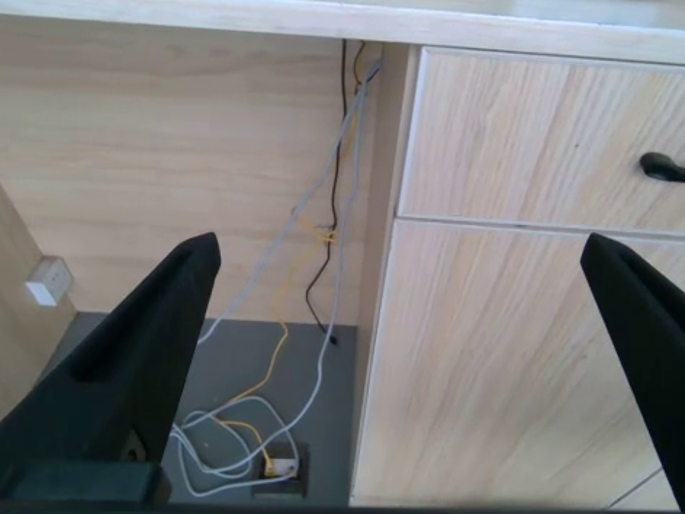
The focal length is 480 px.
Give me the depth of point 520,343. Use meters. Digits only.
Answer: 0.480
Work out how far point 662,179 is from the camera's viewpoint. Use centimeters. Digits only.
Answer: 31.8
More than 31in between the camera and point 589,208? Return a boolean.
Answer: false
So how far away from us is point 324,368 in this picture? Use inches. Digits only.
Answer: 47.0
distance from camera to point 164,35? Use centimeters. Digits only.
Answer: 80.2
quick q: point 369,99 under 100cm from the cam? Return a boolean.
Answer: true
